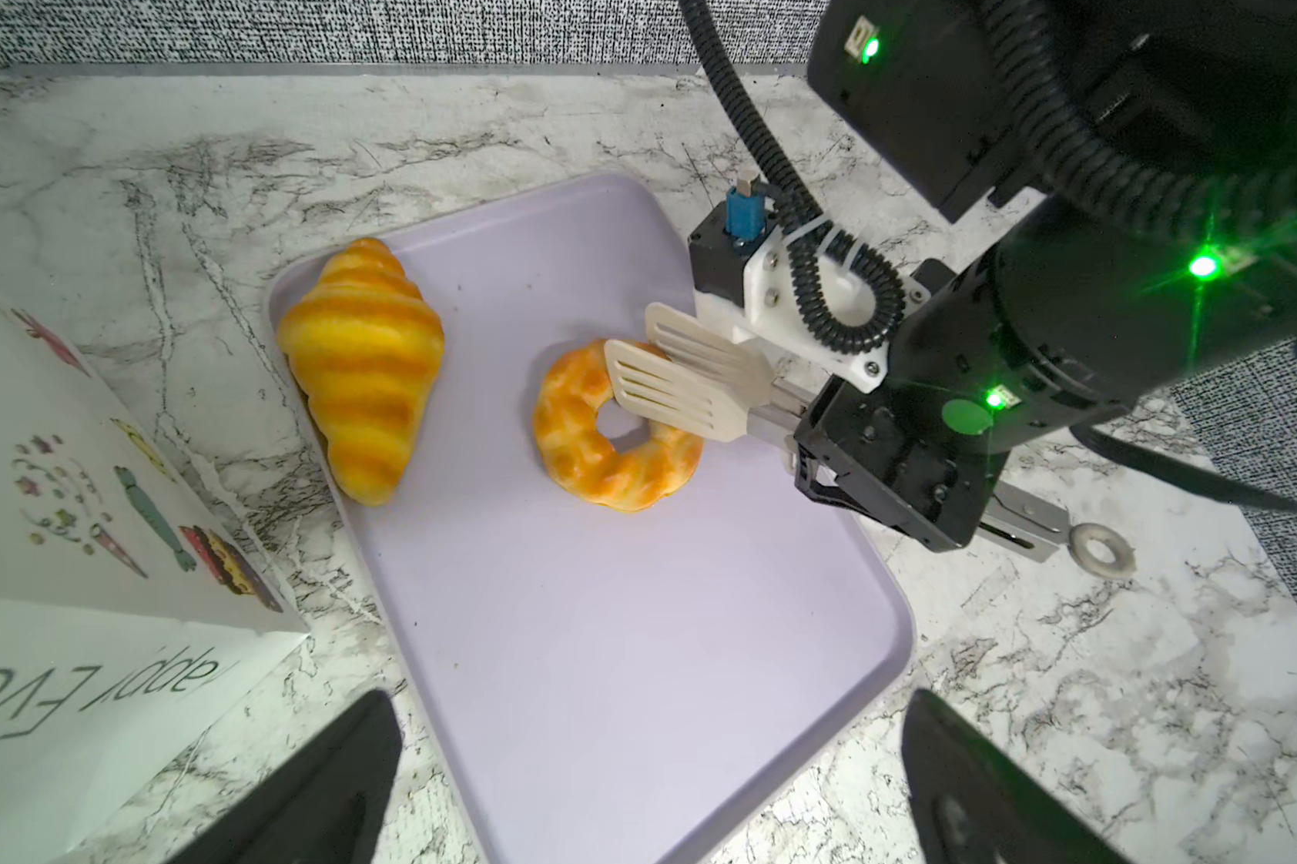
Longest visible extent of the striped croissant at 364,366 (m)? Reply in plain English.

The longest measurement of the striped croissant at 364,366 is around 0.114 m.

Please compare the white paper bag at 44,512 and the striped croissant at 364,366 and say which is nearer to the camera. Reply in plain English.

Comparing how far the white paper bag at 44,512 and the striped croissant at 364,366 are from the camera, the nearer is the white paper bag.

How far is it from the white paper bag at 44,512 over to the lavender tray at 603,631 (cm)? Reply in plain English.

The estimated distance from the lavender tray at 603,631 to the white paper bag at 44,512 is 22.2 cm.

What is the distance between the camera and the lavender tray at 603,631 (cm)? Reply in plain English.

The lavender tray at 603,631 sits 28.8 cm from the camera.

